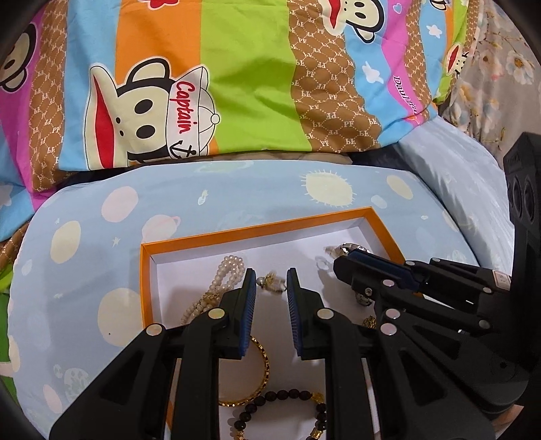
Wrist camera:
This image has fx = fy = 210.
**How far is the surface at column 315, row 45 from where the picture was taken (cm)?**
27 cm

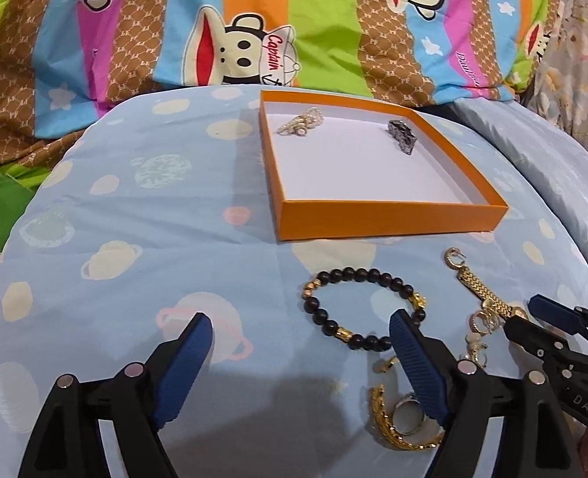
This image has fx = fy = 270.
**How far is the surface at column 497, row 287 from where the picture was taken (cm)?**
17 cm

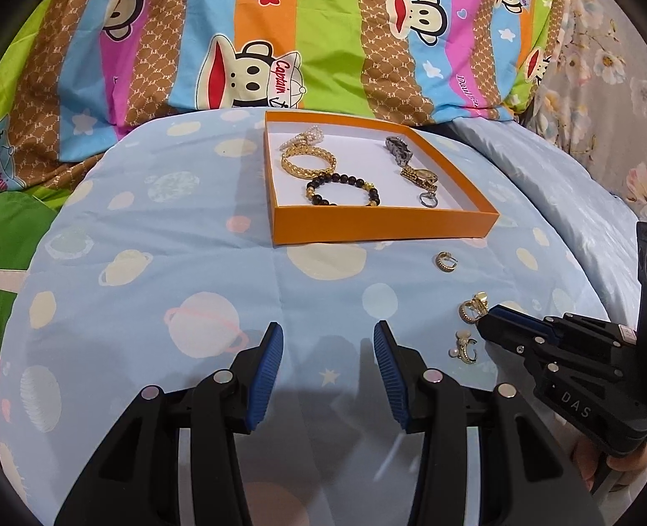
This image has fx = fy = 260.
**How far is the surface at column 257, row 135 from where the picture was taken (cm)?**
29 cm

